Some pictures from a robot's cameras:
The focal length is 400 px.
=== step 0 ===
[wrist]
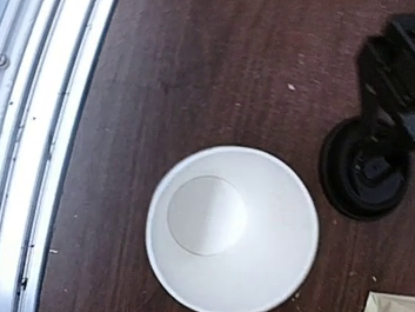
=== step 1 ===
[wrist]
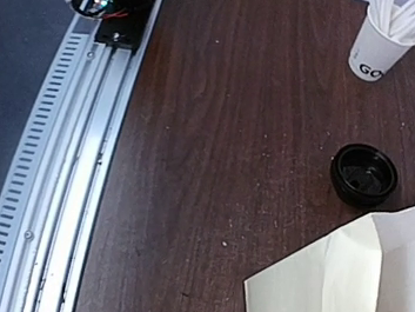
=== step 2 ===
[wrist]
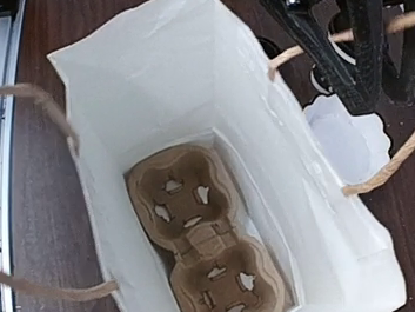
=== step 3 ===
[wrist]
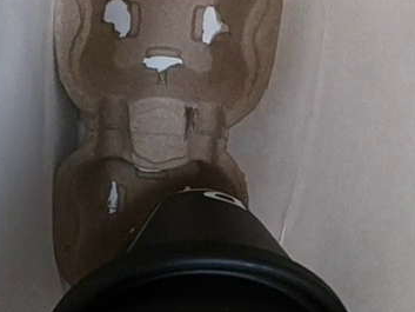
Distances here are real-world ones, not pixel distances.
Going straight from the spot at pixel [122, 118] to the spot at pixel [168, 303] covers 10.5 cm.
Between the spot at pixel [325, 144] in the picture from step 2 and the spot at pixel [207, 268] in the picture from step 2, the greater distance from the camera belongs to the spot at pixel [325, 144] in the picture from step 2.
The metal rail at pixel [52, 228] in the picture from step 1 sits 44.4 cm from the camera.
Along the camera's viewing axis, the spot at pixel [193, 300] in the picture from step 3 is 7.8 cm out.
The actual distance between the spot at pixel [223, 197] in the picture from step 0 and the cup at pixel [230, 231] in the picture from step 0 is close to 2.6 cm.
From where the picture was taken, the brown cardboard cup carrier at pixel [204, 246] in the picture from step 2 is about 44.9 cm away.
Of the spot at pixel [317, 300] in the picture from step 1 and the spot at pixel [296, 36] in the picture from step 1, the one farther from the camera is the spot at pixel [296, 36] in the picture from step 1.
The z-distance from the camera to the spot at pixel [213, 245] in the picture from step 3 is 8.6 cm.
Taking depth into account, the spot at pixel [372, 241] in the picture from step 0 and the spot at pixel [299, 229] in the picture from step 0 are 14.4 cm apart.
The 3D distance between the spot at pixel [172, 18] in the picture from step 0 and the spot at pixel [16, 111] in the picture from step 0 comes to 14.4 cm.
